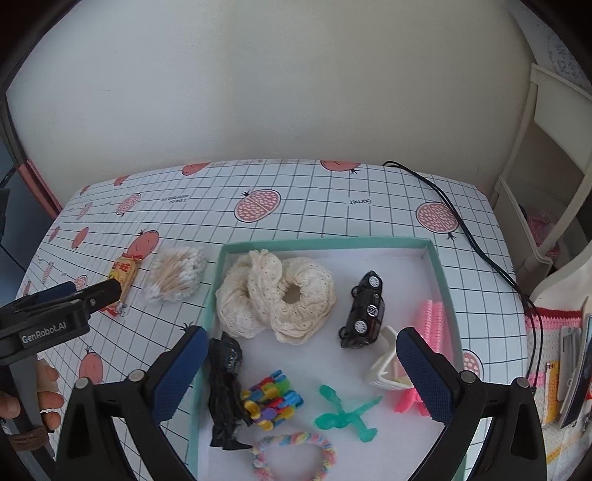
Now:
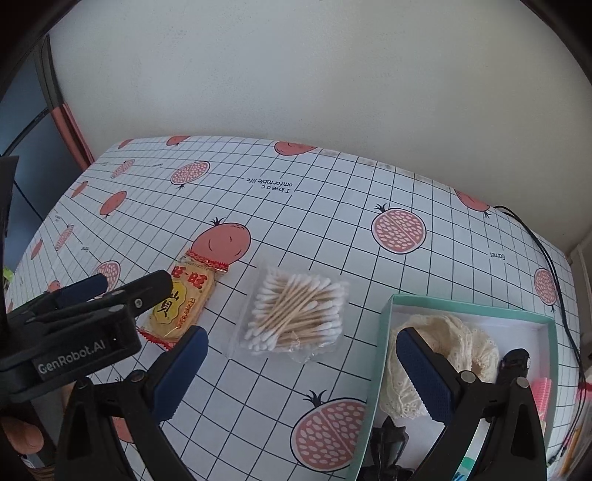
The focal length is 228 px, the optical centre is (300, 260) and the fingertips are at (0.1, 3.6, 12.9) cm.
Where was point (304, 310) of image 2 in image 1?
[174, 268]
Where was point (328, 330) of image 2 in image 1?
[184, 277]
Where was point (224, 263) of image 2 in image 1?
[142, 255]
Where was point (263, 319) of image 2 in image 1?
[153, 279]
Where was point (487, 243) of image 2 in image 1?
[349, 194]
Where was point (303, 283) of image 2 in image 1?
[174, 252]
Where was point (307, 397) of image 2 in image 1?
[182, 328]
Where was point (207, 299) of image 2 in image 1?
[132, 279]
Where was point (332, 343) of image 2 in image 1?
[192, 287]
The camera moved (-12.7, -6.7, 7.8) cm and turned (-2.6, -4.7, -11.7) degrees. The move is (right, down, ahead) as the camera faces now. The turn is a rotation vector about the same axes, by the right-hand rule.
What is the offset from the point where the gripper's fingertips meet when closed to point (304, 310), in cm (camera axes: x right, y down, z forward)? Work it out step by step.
Same point in image 1: (174, 268)
Lens distortion: too large to triangulate
Depth ≈ 16.6 cm
Right of the camera = (x − centre x) × depth / focal length = (304 − 300) × 16.6 / 228 = 0.3 cm
Down from the camera = (y − centre y) × depth / focal length = (310 − 260) × 16.6 / 228 = 3.6 cm
From the fingertips = (right, down, depth) − fingertips = (0.3, 3.6, 16.6) − (0.1, 3.6, 12.9) = (0.2, 0.0, 3.7) cm
Is that point where the fingertips would close? no
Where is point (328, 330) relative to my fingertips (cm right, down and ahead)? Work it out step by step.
Same point in image 1: (184, 277)
Lens distortion: too large to triangulate
Depth ≈ 15.8 cm
Right of the camera ≈ 2.0 cm
Down from the camera ≈ 5.1 cm
From the fingertips = (right, down, depth) − fingertips = (2.0, 5.1, 15.8) − (0.1, 3.6, 12.9) = (1.9, 1.5, 2.9) cm
Is that point where the fingertips would close? no
